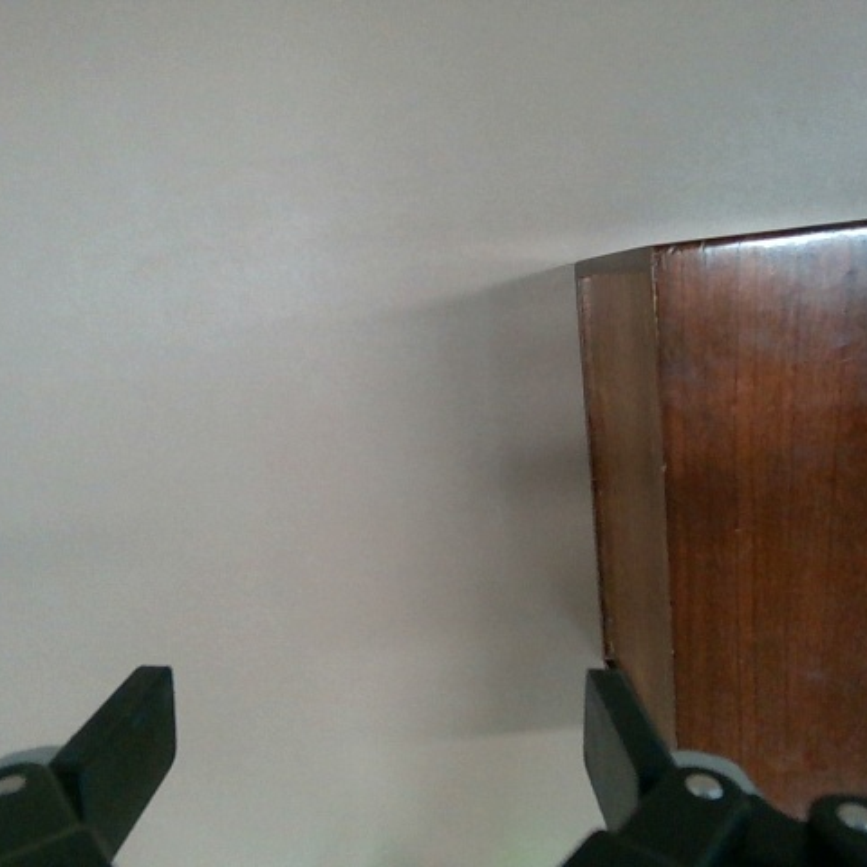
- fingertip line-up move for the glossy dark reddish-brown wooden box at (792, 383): Right by 0.198 metres; up by 0.075 metres.
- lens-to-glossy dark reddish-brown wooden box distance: 0.355 metres.
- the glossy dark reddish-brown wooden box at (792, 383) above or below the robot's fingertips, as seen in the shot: Above.
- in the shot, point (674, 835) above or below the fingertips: Below.
